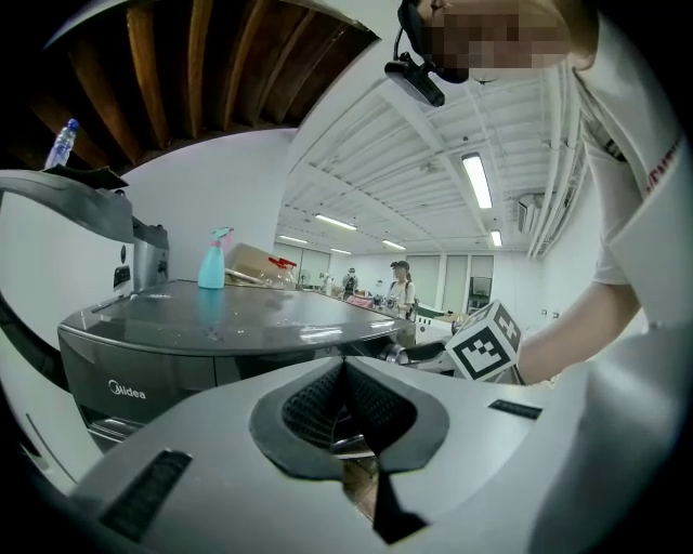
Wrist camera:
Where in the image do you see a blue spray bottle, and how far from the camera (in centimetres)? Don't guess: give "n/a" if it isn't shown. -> <212, 260>, 42 cm
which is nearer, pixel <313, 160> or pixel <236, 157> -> Pixel <236, 157>
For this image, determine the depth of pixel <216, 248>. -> Roughly 43 cm
